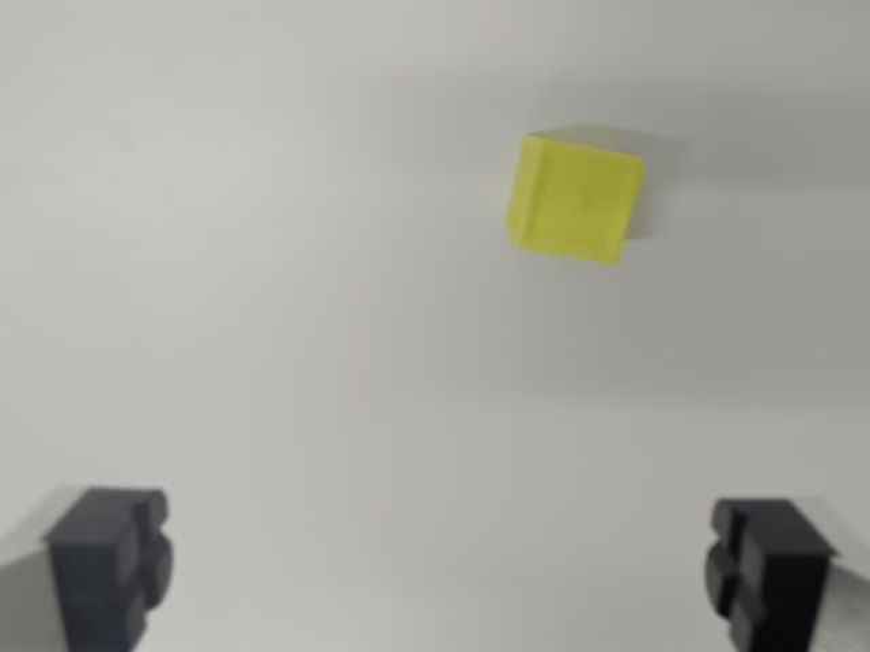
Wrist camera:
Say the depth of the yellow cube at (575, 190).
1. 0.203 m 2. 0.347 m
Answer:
2.
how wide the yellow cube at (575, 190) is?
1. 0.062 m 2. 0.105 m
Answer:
1.
